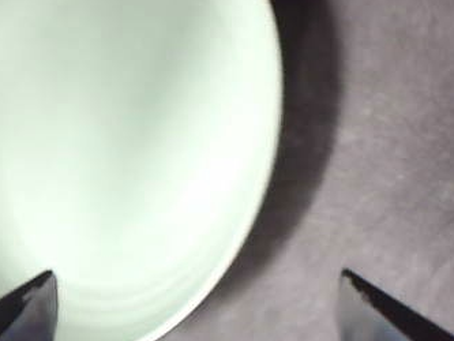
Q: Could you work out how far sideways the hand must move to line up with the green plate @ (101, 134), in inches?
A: 1.8 in left.
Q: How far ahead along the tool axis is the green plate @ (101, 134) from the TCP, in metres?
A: 0.156 m.
